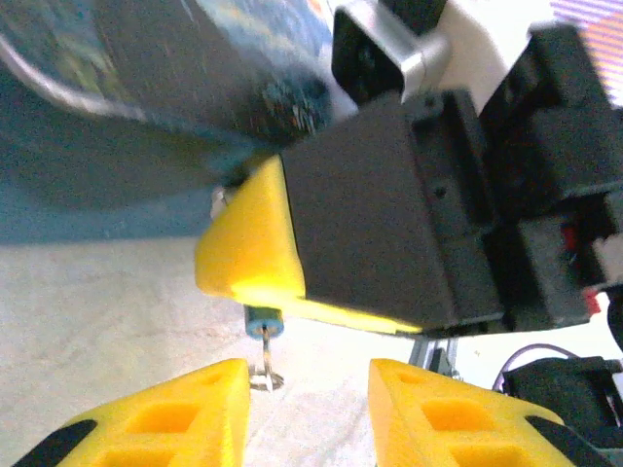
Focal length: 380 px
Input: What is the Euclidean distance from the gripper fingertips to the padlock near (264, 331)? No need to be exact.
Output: It's 3 cm.
